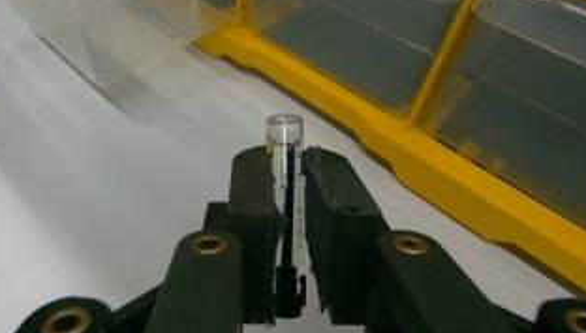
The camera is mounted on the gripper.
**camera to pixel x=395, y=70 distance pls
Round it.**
Roughly 0.20 m.

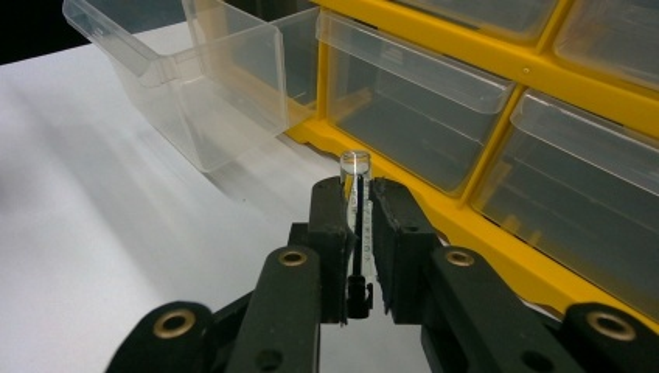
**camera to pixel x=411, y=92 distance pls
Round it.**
Roughly 0.19 m.

